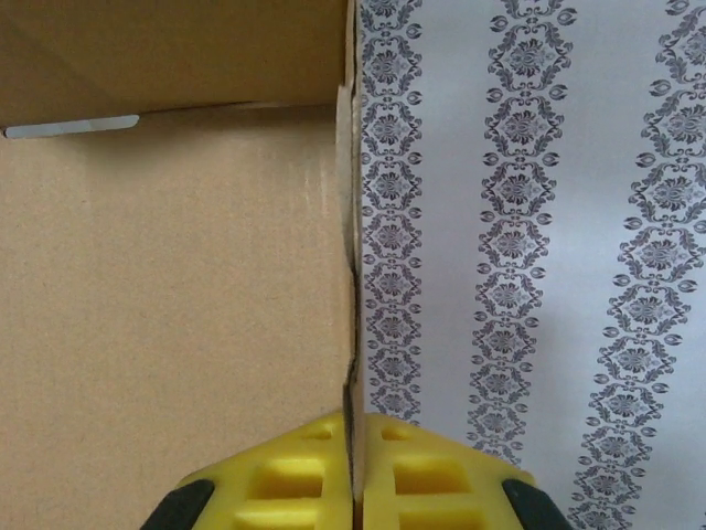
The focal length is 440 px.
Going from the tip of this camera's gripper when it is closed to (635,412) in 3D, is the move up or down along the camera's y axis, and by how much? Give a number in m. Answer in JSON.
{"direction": "down", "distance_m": 0.124}

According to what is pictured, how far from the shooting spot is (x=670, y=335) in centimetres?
43.6

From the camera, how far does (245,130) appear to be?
0.132 metres

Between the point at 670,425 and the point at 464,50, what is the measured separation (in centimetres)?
45.3

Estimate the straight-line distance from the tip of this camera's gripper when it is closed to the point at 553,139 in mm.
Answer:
398

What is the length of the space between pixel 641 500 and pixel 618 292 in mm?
278

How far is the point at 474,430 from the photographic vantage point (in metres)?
0.566

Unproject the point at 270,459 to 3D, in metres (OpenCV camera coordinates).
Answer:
(-0.014, 0.031, 0.071)

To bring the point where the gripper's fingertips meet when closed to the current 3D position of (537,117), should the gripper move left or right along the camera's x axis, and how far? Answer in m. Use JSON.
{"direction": "right", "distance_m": 0.172}

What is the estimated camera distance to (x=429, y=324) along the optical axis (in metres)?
0.528

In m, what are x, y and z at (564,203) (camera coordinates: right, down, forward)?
(0.207, -0.065, 0.424)

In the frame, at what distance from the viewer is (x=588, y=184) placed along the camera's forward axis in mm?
411

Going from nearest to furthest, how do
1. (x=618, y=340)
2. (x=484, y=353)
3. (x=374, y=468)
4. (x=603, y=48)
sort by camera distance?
1. (x=374, y=468)
2. (x=603, y=48)
3. (x=618, y=340)
4. (x=484, y=353)

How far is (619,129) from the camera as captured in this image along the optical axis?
1.264 ft

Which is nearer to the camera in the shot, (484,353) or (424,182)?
(424,182)

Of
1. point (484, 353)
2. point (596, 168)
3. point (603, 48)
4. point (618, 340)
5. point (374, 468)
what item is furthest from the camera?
point (484, 353)

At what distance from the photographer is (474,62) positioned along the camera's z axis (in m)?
0.403

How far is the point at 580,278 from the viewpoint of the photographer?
0.447 metres

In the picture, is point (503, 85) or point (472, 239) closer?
point (503, 85)

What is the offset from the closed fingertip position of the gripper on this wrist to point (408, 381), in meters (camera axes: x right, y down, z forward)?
(0.072, 0.112, 0.478)

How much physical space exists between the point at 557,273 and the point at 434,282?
131mm

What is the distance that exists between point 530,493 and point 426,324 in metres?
0.474

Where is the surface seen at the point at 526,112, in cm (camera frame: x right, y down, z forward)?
(16.3, -14.8, 40.5)

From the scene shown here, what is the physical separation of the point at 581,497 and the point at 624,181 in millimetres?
401

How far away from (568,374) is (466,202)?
231mm

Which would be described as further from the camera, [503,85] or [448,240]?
[448,240]

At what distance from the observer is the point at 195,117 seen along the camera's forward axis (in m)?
0.133
